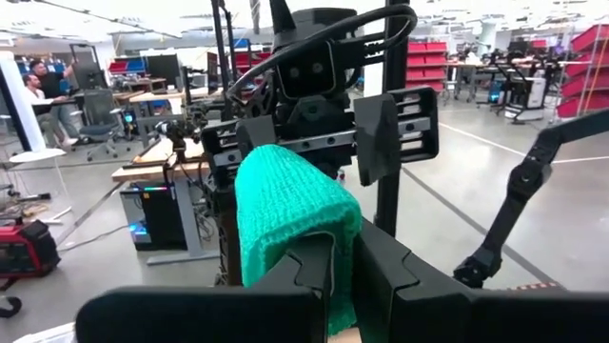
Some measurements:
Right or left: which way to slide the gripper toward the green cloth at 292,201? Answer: left
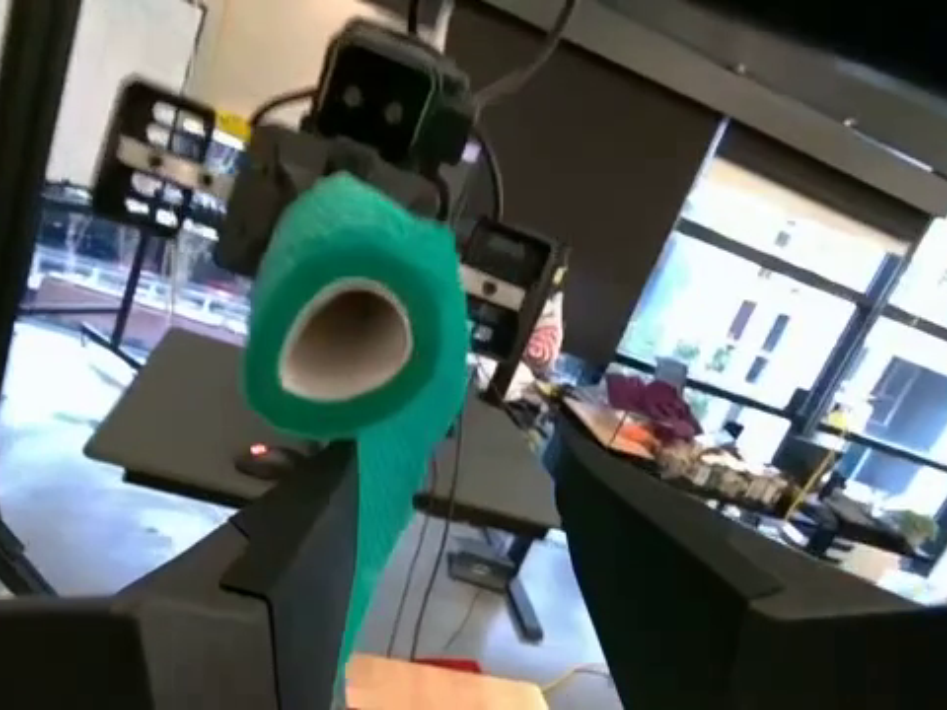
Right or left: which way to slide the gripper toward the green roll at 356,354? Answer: left
